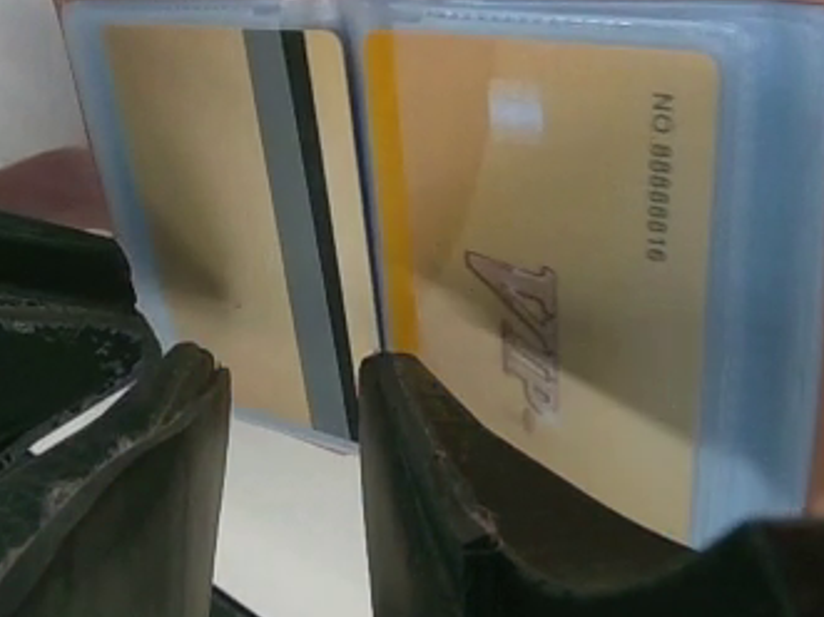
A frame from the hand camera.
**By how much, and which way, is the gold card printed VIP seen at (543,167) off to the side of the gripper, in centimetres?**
Roughly 3.7 cm to the right.

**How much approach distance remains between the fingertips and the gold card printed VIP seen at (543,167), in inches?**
0.7 in.

